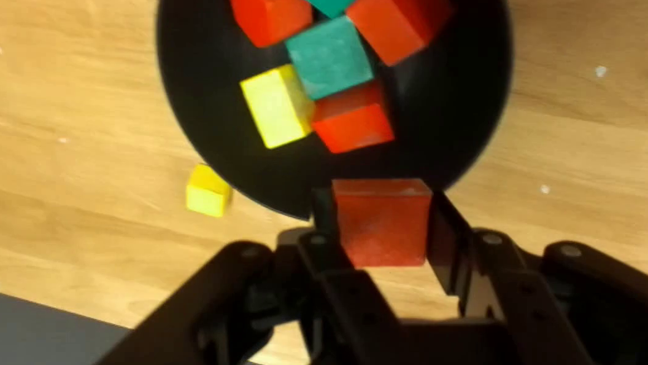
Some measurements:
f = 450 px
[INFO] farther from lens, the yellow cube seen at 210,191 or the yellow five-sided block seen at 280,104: the yellow cube
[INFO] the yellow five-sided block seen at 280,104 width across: 0.034m
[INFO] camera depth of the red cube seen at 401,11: 0.209m
